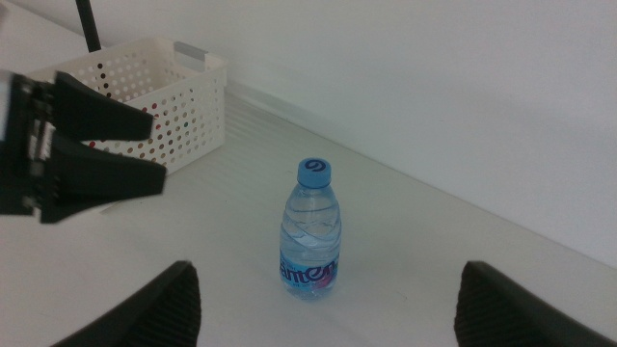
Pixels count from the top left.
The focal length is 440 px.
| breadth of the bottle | 2.4 inches |
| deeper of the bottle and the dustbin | The dustbin |
